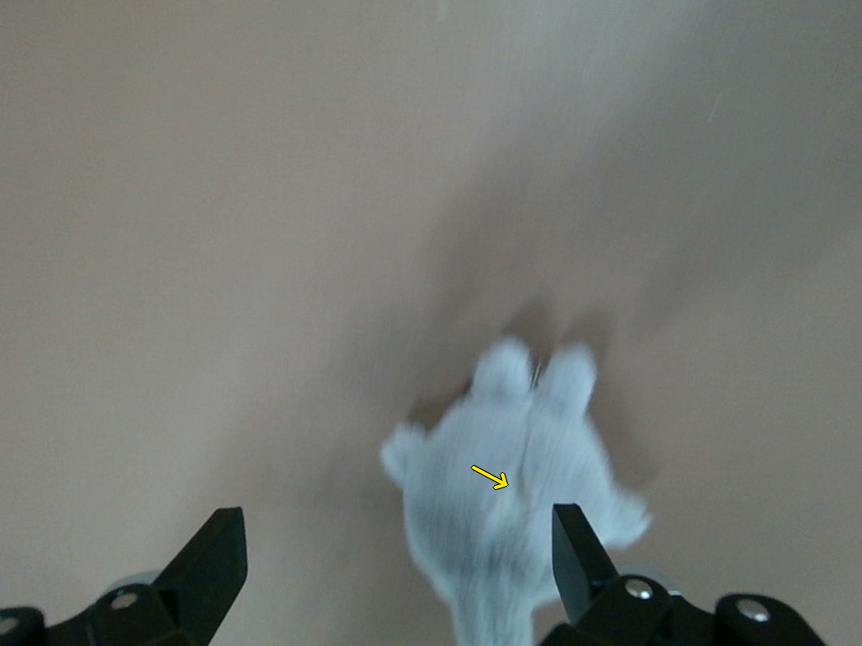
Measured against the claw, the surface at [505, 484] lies right.
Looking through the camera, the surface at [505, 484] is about 0.22 m away.
